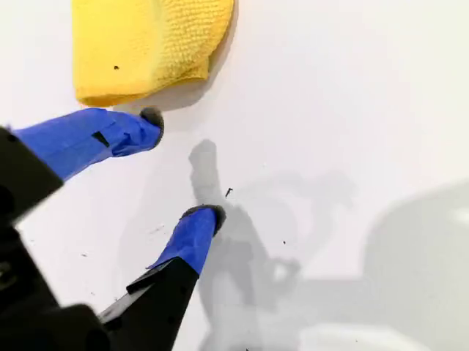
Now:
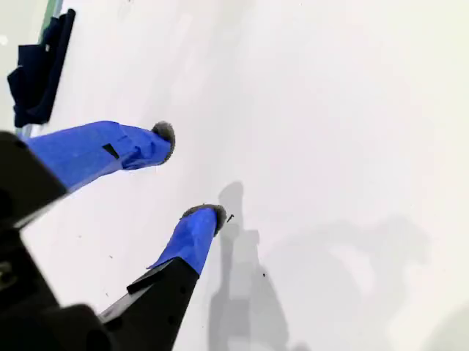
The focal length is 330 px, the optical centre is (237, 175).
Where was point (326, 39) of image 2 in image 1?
out of view
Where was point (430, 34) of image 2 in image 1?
out of view
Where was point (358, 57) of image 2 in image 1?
out of view
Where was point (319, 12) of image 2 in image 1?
out of view
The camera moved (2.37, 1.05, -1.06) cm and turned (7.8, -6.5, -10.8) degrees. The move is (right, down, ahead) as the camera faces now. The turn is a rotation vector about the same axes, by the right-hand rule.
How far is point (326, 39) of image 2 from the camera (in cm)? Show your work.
In image 1: out of view, so can't triangulate
Depth ≈ 16.3 cm
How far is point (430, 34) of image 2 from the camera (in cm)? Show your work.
In image 1: out of view, so can't triangulate
Depth ≈ 13.1 cm
